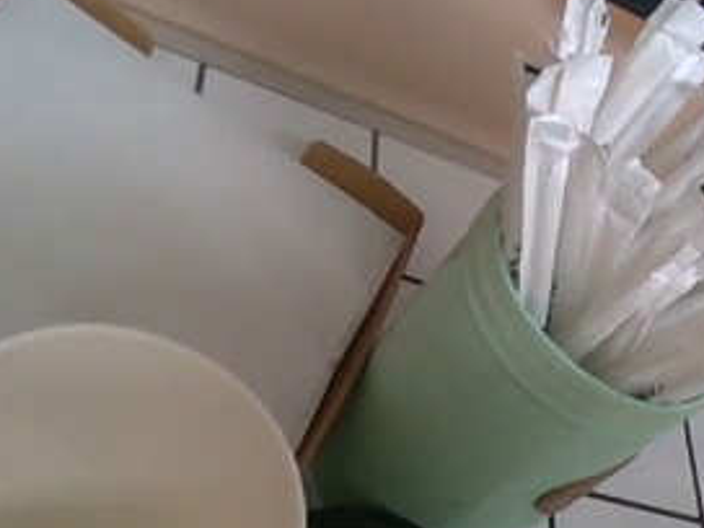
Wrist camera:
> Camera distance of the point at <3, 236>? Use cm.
39 cm
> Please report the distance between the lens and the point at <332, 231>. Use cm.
46 cm
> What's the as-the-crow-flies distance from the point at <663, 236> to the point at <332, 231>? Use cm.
20 cm
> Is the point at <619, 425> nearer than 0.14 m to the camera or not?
no
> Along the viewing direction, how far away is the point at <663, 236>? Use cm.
28 cm
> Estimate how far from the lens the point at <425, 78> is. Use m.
0.61 m
